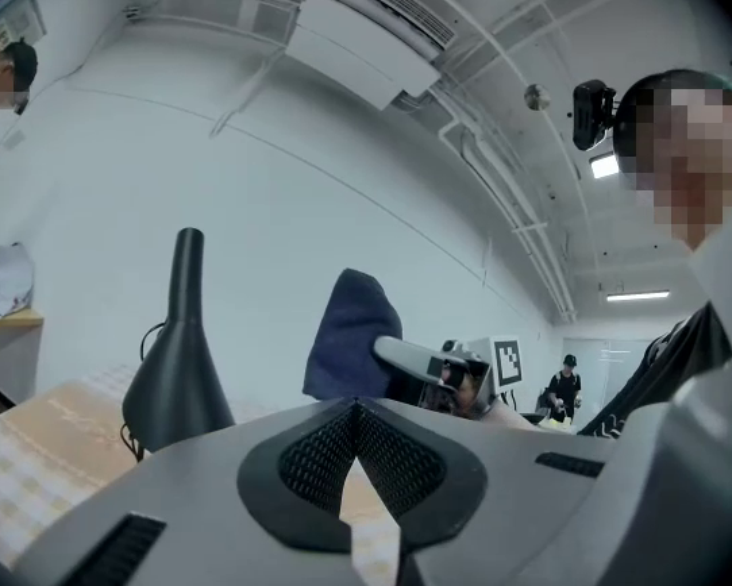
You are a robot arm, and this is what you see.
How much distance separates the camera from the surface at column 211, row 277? approximately 0.8 metres
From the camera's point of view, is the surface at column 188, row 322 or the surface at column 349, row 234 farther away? the surface at column 349, row 234
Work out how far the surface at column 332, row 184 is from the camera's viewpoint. approximately 1.2 metres
